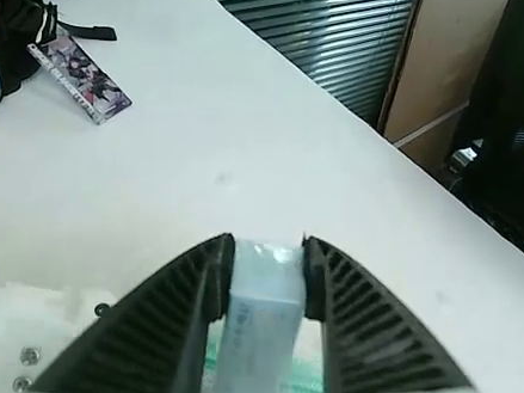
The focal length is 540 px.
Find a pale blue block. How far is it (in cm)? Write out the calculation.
Position in the image: (256, 326)
Edges: (224, 329), (294, 341)
Apparent size = √((294 − 224)² + (341 − 329)²) = 71 px
True size ≈ 1.8 cm
Distance = focal length × true size / apparent size = 540 × 1.8 / 71 = 13.7 cm
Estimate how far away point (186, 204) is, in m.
0.48
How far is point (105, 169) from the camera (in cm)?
48.8
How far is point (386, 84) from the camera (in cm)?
135.0
